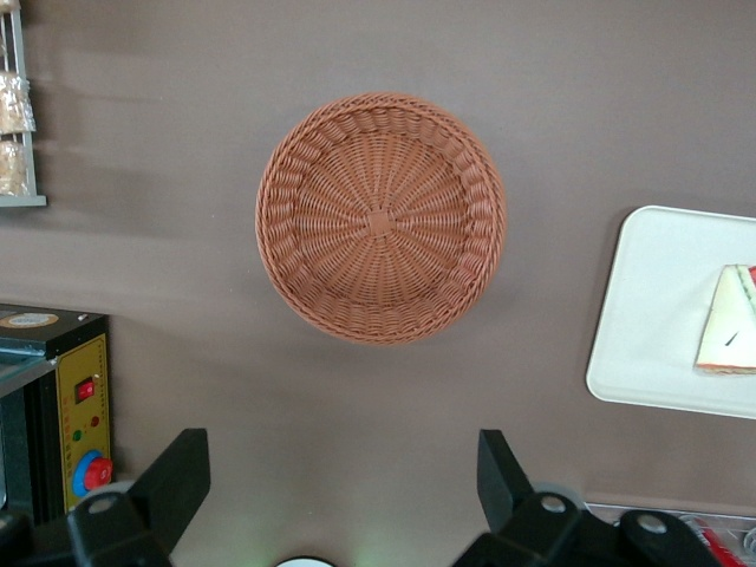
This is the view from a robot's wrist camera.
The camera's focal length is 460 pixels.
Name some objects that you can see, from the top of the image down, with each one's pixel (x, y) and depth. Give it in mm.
round wicker basket: [380, 217], 580 mm
white rectangular tray: [667, 265], 585 mm
cake slice: [728, 343], 605 mm
white round object: [119, 486], 683 mm

